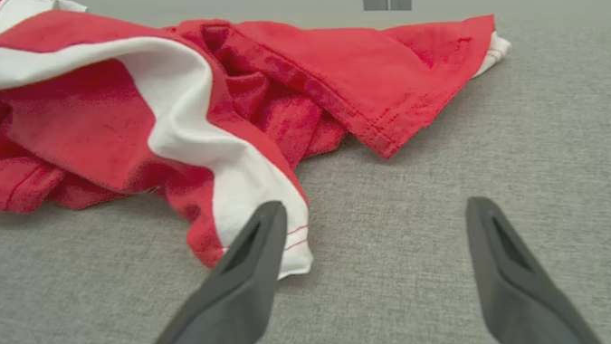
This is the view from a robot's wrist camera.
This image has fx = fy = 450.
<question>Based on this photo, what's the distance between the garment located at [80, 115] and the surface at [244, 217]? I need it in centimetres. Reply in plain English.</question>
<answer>I get 9.2 centimeters.</answer>
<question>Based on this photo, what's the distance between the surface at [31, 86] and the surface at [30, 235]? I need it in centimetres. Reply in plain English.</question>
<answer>I get 7.0 centimeters.</answer>
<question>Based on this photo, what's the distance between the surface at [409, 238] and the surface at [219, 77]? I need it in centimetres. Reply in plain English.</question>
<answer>I get 10.3 centimeters.</answer>
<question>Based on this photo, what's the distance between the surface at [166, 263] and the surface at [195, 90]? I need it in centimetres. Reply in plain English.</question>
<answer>I get 7.3 centimeters.</answer>
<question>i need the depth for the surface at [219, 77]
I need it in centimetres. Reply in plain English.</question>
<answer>Somewhere near 19.2 centimeters.</answer>
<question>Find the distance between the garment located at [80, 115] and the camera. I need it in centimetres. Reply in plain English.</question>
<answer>20.4 centimeters.</answer>
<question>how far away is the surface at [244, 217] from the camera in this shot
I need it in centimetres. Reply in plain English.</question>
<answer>Around 16.8 centimeters.</answer>
